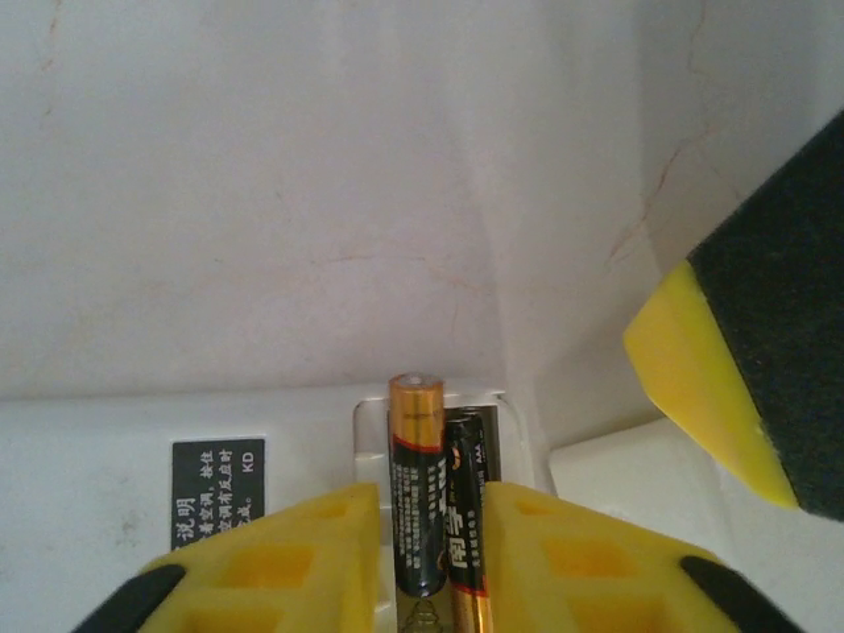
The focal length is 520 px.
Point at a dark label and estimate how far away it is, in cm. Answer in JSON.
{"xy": [218, 474], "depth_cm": 9.6}
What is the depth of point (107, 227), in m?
0.12
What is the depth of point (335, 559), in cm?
6.5
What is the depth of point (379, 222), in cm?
12.3
